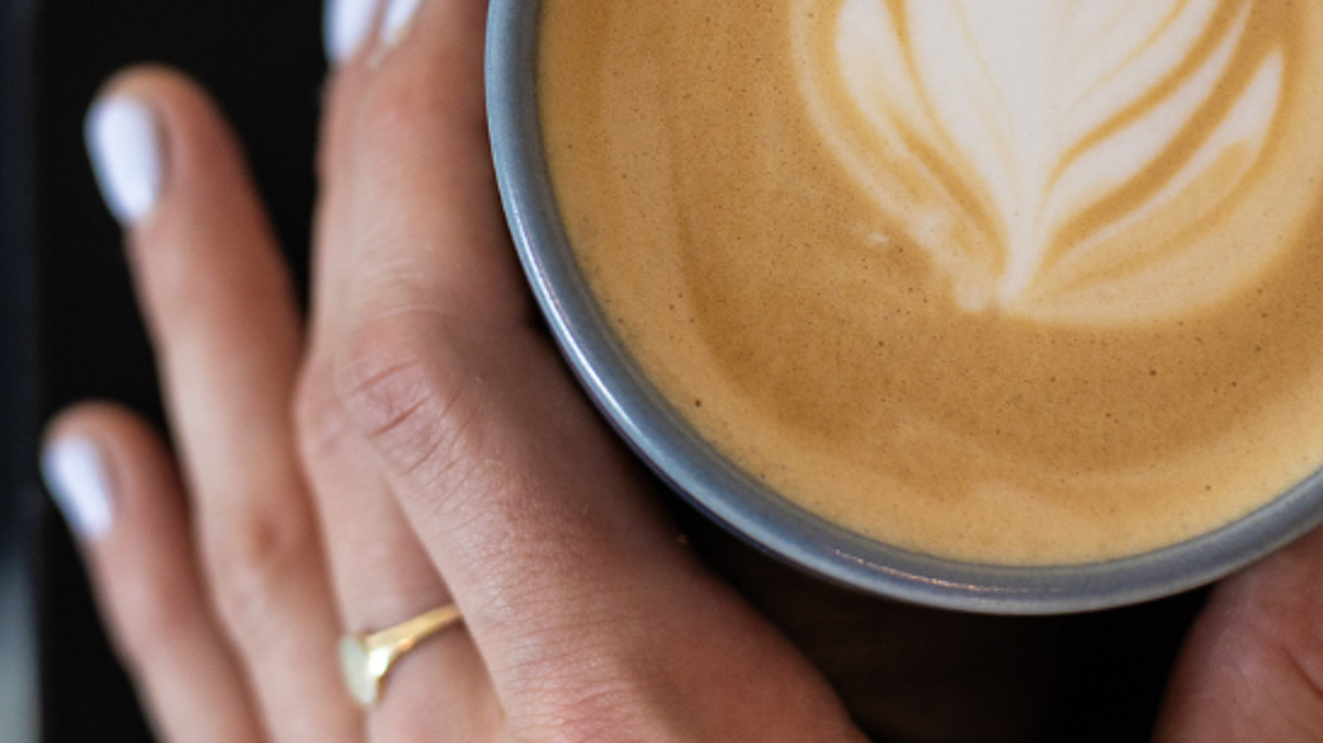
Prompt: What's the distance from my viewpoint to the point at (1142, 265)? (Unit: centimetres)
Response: 20.3

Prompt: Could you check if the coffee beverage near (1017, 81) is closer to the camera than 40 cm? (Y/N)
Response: Y.

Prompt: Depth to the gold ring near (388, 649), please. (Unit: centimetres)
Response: 23.5

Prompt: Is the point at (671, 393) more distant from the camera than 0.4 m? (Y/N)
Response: N.

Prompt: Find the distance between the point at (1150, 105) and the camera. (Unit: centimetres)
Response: 20.6

